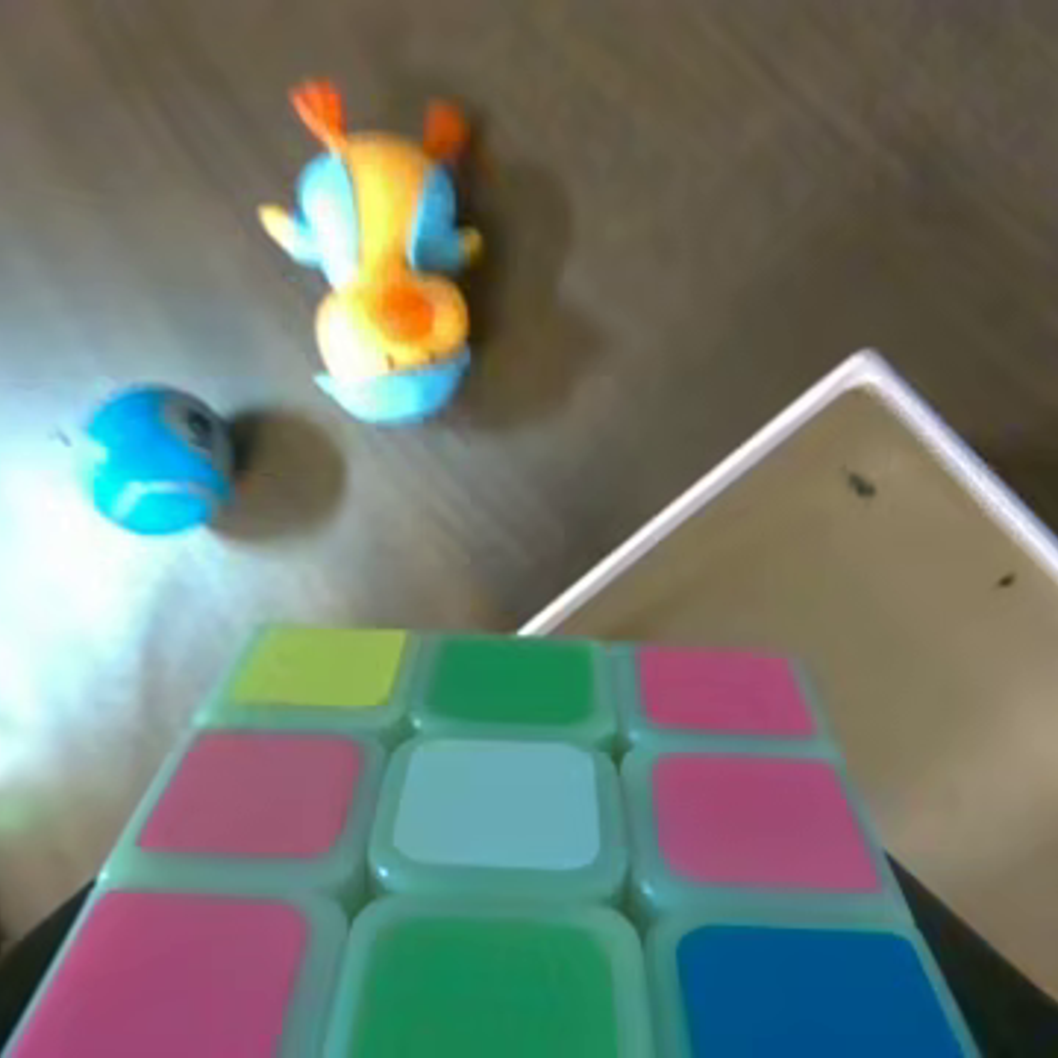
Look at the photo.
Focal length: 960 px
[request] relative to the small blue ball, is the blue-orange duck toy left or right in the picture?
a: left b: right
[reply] b: right
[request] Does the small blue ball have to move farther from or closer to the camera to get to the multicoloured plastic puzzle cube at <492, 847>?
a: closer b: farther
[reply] a: closer
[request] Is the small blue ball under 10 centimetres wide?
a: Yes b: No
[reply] a: Yes
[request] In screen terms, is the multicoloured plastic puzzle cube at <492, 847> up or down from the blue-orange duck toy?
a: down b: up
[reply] a: down
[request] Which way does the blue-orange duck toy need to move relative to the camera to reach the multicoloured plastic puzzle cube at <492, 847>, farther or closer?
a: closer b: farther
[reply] a: closer
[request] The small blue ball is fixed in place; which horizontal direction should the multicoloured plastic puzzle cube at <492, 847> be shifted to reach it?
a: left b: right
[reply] a: left
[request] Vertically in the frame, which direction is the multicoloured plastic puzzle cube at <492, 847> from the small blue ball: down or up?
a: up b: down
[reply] b: down
